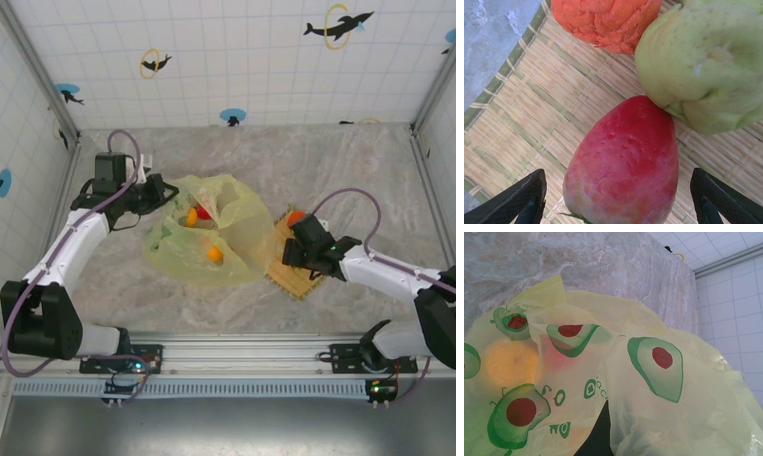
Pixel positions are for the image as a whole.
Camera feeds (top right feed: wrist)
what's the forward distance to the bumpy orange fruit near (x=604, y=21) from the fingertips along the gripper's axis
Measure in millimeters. Something like 23 millimeters.
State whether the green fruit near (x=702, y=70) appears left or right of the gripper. Right, that's it.
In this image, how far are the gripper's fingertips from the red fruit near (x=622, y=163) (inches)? roughly 0.8 inches
